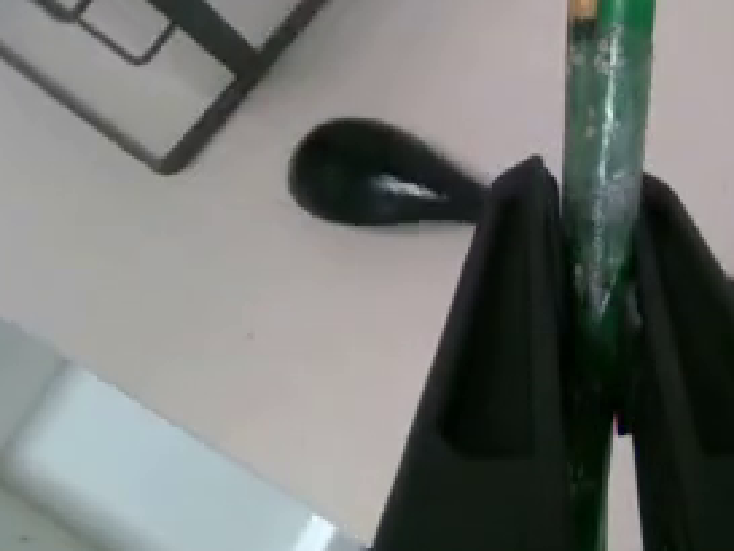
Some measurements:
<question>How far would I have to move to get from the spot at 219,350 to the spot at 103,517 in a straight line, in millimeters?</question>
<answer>496 millimeters.</answer>
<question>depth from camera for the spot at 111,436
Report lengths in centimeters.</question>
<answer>77.0 centimeters.</answer>
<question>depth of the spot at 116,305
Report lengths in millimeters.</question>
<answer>333 millimeters.</answer>
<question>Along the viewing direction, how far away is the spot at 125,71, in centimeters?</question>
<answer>35.3 centimeters.</answer>
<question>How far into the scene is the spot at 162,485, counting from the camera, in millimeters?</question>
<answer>752 millimeters.</answer>
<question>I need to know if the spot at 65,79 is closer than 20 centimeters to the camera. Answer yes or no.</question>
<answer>No.</answer>
